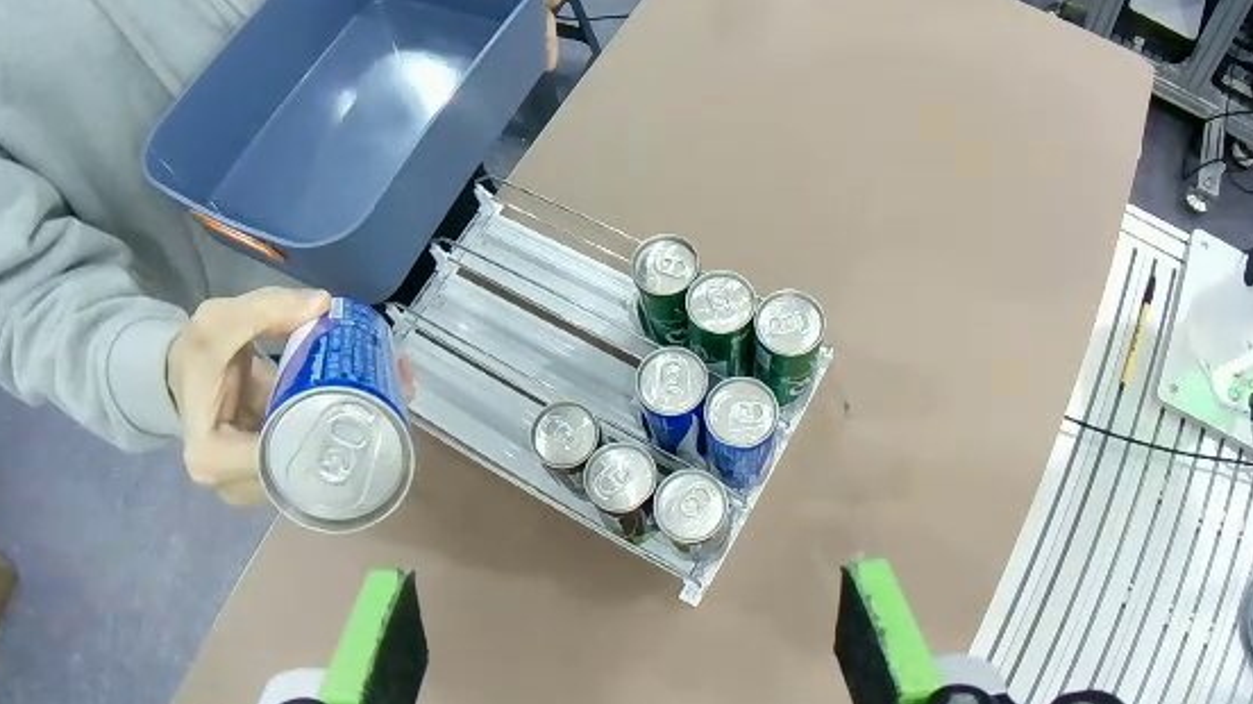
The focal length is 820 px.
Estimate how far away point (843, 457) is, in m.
0.680
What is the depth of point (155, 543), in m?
1.654
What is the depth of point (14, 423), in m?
1.837
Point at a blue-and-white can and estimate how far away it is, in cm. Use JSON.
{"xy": [339, 459], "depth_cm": 25.7}
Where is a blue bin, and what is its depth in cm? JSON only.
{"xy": [323, 146], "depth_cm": 60.0}
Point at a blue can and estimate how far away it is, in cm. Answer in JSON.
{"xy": [670, 384], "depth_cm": 57.4}
